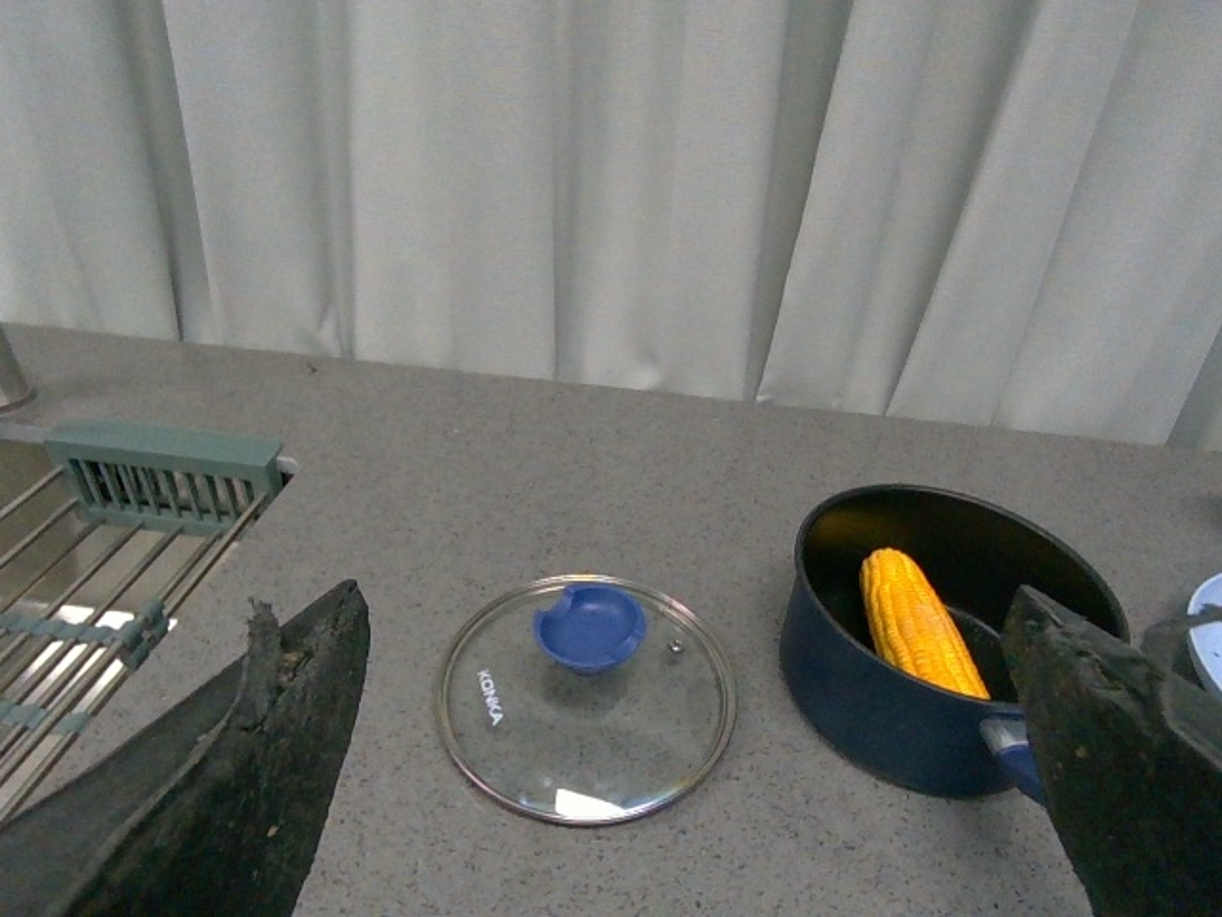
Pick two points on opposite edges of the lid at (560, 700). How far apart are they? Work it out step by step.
Real span ≈ 16.7 cm
Endpoints: (438, 700), (734, 700)
Span in pixels = 734 - 438 = 296 px
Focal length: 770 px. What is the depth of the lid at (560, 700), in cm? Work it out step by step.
Depth = focal length * real span / span in pixels = 770 * 16.7 / 296 = 43.4 cm
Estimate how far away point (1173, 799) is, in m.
0.07
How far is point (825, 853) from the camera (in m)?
0.37
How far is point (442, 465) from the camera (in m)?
0.62
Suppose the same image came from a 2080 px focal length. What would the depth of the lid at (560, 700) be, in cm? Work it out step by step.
Depth = focal length * real span / span in pixels = 2080 * 16.7 / 296 = 117.4 cm
